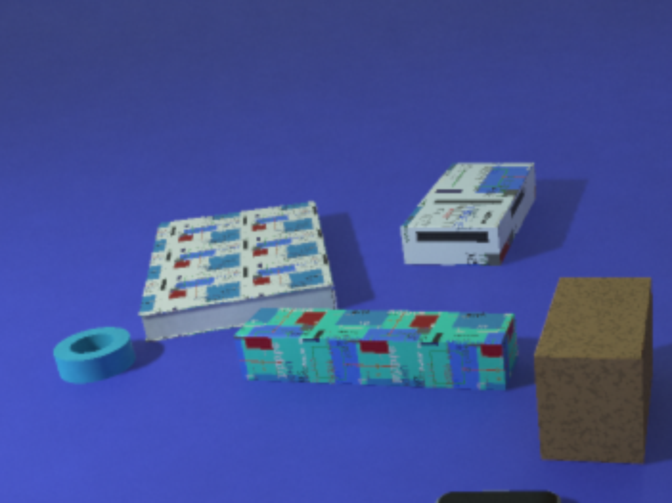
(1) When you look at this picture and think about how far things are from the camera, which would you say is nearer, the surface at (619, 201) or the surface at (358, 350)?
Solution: The surface at (358, 350)
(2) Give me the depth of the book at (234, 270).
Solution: 87.5 cm
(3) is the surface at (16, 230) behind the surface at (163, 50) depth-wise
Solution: No
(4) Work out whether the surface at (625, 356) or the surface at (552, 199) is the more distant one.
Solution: The surface at (552, 199)
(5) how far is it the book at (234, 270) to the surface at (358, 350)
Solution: 21.7 cm
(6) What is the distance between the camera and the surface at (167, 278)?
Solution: 88.0 cm
